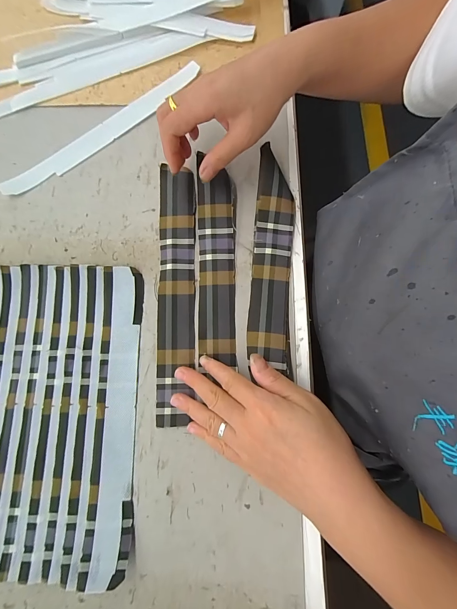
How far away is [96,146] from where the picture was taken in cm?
30.4

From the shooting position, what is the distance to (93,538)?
21.8 cm

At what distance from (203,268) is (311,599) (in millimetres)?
291

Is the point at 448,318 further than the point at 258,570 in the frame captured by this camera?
No

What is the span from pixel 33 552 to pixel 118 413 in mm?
119

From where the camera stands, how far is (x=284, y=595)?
0.217m

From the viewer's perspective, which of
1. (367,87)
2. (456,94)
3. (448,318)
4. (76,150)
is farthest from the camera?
(76,150)

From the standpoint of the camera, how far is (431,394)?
0.494ft

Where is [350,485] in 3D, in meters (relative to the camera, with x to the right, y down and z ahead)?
(0.075, 0.111, 0.167)

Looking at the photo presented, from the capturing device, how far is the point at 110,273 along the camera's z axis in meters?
0.264

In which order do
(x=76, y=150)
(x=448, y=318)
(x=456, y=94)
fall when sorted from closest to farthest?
(x=448, y=318), (x=456, y=94), (x=76, y=150)

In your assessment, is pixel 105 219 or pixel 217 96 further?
pixel 105 219

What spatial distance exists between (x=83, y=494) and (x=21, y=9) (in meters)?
0.560

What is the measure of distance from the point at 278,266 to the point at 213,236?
7.2 cm

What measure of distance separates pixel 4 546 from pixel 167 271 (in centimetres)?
26.3

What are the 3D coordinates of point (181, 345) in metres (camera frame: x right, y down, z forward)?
(-0.045, 0.040, 0.259)

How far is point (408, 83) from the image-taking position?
24.3cm

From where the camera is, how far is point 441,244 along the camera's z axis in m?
0.157

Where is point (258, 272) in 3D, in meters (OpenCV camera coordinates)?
(0.029, -0.032, 0.268)

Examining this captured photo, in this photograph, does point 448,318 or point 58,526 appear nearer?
point 448,318

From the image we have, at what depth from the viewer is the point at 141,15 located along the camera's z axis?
33.0 cm

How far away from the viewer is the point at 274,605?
21.4 cm

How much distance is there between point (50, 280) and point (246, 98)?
0.790 ft
